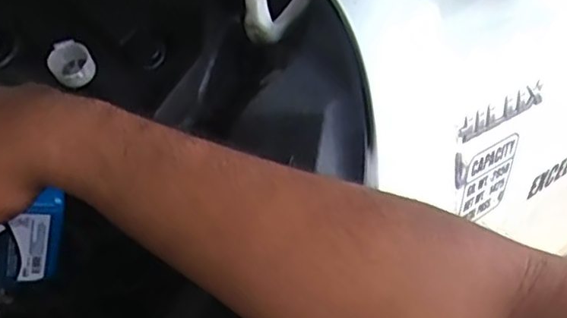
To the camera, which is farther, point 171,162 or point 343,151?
point 343,151

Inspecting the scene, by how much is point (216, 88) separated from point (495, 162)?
0.477 meters

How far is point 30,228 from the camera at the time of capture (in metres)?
0.385

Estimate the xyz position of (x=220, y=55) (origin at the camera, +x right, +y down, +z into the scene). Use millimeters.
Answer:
(-55, -90, 531)

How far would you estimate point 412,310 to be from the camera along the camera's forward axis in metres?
0.258

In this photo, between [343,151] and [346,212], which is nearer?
[346,212]

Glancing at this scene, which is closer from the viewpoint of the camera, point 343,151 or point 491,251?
point 491,251

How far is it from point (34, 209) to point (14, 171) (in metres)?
0.082

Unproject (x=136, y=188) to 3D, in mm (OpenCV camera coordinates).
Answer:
(-69, 14, 288)

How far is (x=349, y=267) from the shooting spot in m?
0.262

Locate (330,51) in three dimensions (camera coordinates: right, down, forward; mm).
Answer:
(36, -82, 462)

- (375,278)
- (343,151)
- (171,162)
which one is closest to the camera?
(375,278)

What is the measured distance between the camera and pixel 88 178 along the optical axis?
0.295 meters

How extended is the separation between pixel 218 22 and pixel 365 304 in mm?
329

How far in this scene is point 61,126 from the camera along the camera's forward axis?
29.6 centimetres

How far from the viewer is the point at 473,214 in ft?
2.854

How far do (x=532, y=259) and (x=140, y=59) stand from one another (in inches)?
14.44

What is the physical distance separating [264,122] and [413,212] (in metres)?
0.158

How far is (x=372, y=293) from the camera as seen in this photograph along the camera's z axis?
260mm

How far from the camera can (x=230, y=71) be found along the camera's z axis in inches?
21.43

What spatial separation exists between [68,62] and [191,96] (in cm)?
10.8

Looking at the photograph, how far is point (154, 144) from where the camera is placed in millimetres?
294

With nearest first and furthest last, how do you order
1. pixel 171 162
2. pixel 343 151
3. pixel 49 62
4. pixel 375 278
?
pixel 375 278 < pixel 171 162 < pixel 343 151 < pixel 49 62
